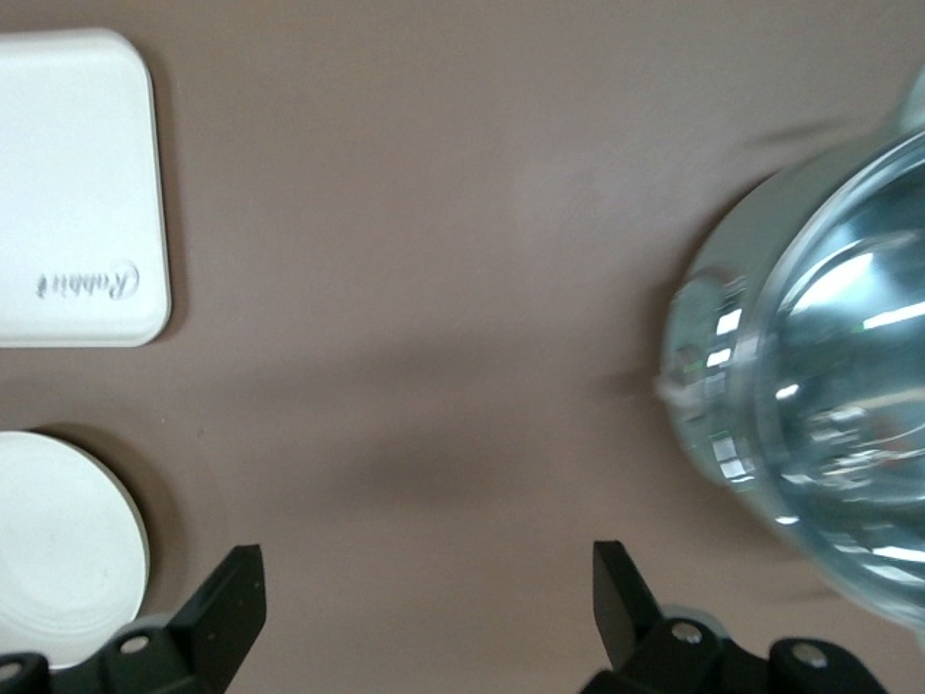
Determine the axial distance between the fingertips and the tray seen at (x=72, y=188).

0.273 meters

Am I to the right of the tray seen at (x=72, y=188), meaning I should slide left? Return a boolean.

True

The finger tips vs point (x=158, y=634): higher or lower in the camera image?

Higher

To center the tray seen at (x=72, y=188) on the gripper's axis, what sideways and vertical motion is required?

0.281 meters left / 0.150 meters up

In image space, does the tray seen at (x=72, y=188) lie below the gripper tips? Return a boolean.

False

